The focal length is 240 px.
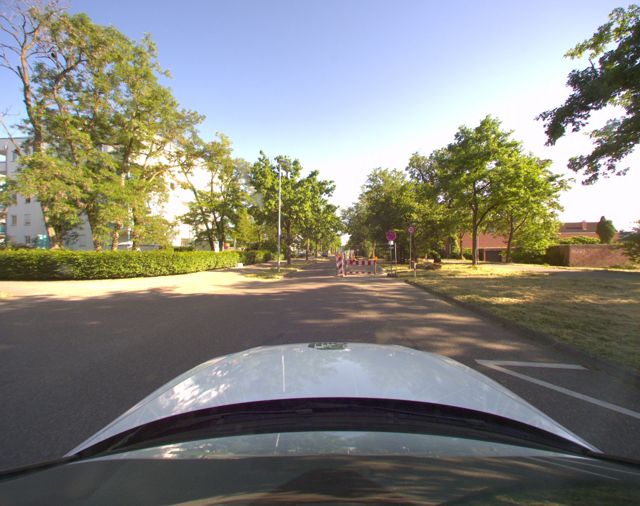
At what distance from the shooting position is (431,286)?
9559 mm

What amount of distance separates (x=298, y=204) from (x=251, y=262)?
31.4ft

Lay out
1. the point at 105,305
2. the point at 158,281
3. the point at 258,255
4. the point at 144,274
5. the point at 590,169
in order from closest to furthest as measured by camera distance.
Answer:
the point at 105,305 < the point at 590,169 < the point at 158,281 < the point at 144,274 < the point at 258,255

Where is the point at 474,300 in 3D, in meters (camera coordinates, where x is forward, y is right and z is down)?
(6.63, 4.14, 1.33)

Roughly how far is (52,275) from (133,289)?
657cm

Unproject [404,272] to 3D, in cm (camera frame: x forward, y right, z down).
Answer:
(1555, 517, 134)

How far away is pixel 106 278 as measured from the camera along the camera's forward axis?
1371cm

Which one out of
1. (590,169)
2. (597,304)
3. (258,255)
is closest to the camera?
(597,304)

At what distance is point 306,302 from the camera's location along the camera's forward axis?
7.42 metres

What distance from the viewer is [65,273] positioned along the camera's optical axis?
506 inches

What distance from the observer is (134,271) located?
13722 mm

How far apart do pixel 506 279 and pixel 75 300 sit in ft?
59.0

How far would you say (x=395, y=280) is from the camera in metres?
13.1

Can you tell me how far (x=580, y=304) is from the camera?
5.87m

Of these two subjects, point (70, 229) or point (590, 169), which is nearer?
point (590, 169)

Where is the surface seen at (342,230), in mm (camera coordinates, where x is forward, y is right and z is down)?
(50370, 3808, -4398)

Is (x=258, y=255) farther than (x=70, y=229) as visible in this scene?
Yes

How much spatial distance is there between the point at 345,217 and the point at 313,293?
44.8m

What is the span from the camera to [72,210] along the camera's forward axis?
15.7 m

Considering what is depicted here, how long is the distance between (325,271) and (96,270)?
14399 mm

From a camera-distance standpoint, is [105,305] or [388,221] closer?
[105,305]

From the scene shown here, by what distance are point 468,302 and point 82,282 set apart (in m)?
17.6

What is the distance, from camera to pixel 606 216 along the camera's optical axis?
28.4 m
